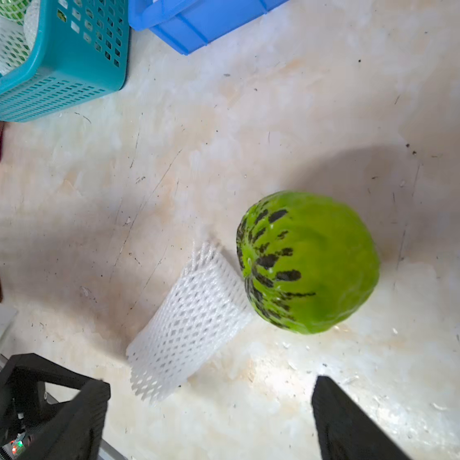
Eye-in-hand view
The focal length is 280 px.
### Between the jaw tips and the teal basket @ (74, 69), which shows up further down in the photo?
The jaw tips.

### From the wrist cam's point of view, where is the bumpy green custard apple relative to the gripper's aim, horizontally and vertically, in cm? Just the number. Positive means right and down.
4.7, -2.7

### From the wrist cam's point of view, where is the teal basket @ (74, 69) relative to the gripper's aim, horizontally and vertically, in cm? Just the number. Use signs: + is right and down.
-12.6, -10.8

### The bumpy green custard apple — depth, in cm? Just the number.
13.0

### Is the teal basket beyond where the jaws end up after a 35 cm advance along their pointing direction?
No.

